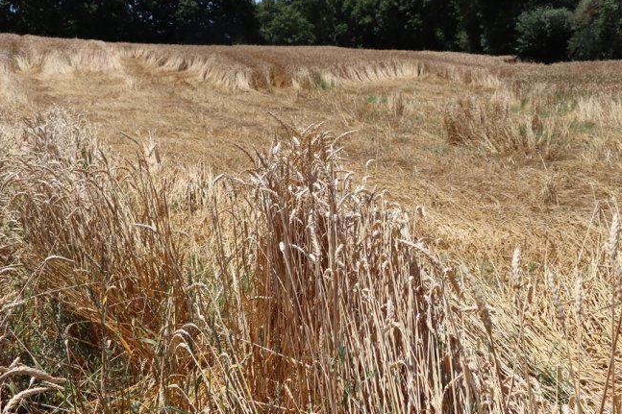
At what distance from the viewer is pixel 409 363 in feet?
4.61

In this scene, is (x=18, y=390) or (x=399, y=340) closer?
(x=399, y=340)

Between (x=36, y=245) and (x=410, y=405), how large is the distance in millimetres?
1810

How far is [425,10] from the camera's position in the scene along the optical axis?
45088 millimetres

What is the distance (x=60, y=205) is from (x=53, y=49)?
13791 mm

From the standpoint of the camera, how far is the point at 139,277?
234cm

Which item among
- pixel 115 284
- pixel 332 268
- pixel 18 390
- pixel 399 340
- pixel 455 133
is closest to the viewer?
pixel 332 268

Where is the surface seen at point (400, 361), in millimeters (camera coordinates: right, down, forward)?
(192, 333, 1302)

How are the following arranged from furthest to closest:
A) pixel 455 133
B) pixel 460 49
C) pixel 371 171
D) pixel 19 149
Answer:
1. pixel 460 49
2. pixel 455 133
3. pixel 371 171
4. pixel 19 149

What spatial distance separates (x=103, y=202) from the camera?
240 centimetres

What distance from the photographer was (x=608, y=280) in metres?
2.48

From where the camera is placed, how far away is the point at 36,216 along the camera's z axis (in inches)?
99.8

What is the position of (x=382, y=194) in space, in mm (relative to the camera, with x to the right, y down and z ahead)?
(217, -38, 1848)

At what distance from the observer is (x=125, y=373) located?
2035 mm

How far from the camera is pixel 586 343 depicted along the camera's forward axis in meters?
2.36

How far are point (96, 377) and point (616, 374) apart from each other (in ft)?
5.54

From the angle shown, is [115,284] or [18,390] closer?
[18,390]

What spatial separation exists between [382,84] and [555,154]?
7950mm

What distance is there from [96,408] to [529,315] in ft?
5.47

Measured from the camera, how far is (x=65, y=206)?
100 inches

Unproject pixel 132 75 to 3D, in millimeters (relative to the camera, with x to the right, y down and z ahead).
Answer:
(-3736, -2751, 12633)

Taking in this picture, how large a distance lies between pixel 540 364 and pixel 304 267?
2.95 feet
